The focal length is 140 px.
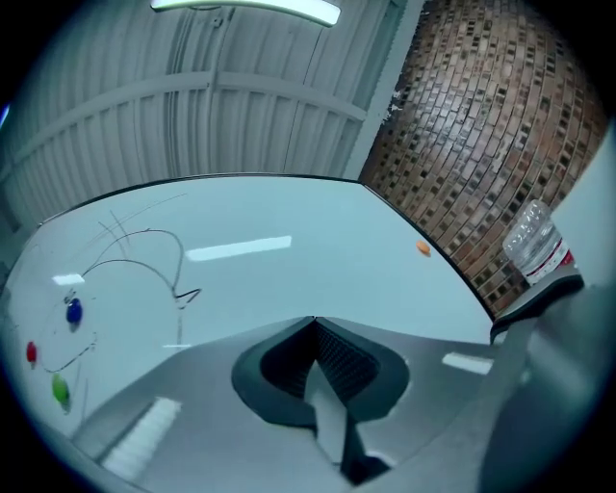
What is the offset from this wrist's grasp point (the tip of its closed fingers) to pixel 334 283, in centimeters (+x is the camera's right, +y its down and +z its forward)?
(1.6, -1.4, 3.6)

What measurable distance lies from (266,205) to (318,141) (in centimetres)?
147.1

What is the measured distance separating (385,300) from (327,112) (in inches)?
64.79

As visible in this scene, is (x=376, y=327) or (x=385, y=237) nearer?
(x=376, y=327)

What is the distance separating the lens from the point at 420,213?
31.35 inches

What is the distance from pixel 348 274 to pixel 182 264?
17.7 centimetres

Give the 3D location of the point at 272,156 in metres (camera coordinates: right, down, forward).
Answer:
(-0.372, -0.871, 1.267)

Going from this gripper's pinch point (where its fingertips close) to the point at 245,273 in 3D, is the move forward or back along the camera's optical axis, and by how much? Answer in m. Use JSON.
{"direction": "forward", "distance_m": 0.021}

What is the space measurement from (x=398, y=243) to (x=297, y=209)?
182 mm

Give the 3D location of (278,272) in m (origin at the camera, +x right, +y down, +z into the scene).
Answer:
(-0.033, 0.028, 0.144)

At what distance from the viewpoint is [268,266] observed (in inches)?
5.77

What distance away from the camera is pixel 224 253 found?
0.142 metres

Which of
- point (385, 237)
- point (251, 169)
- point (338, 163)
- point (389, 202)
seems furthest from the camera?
point (338, 163)

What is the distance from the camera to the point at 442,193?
0.648m

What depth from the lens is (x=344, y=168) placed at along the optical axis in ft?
4.940

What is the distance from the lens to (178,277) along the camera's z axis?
0.109m

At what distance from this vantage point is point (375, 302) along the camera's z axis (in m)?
0.141

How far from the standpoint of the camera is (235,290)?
117mm

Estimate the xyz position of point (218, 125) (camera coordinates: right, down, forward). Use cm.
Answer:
(-77.4, -101.1, 89.3)

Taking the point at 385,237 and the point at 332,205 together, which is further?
the point at 332,205

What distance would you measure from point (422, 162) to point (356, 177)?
2.095ft

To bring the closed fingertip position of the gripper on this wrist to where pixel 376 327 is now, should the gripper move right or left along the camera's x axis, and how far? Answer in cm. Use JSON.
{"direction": "right", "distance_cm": 5.7}

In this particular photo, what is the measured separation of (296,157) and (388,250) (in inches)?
58.68

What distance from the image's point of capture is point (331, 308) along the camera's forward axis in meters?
0.131

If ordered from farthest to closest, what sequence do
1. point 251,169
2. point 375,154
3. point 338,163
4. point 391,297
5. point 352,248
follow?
point 338,163
point 251,169
point 375,154
point 352,248
point 391,297

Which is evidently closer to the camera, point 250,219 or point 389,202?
point 250,219

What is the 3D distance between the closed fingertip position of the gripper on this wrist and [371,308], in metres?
0.061
